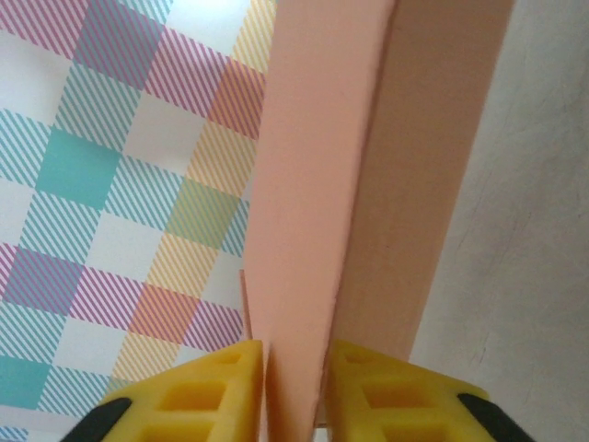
i need the depth for pixel (220,118)
[A] 1845 mm [B] 505 mm [C] 3527 mm [D] 965 mm
B
From where this photo was taken, how far away is pixel (535,45)?
[A] 358 mm [B] 135 mm [C] 83 mm [D] 220 mm
D
What's the z-distance of pixel (574,403) from the camera?
[A] 139 mm [B] 297 mm
A
Tell me how far into the scene pixel (116,30) sits, measured from the camera.
[A] 104 mm [B] 451 mm [C] 276 mm [D] 169 mm
B
what is distance of pixel (510,283) to the camera
[A] 332 mm [B] 99 mm [C] 181 mm
C
Find the depth of pixel (77,270).
[A] 305 mm [B] 526 mm [C] 177 mm [D] 103 mm
B
depth from camera for pixel (474,333)
[A] 123 mm [B] 79 mm [C] 190 mm
C
